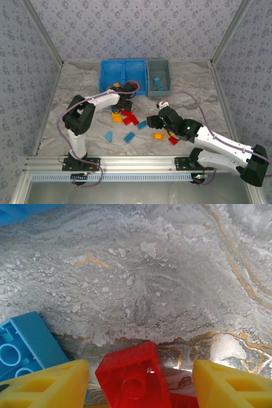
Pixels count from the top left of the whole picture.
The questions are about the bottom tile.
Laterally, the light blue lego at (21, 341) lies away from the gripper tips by 6 centimetres left.
